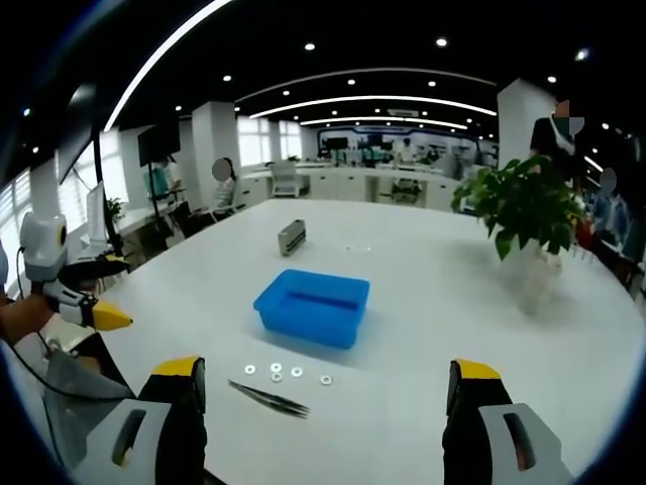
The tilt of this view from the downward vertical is 66 deg.
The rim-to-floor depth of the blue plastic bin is 5.1 cm.
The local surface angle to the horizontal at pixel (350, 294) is 82 deg.
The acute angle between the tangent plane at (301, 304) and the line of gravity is 87 deg.
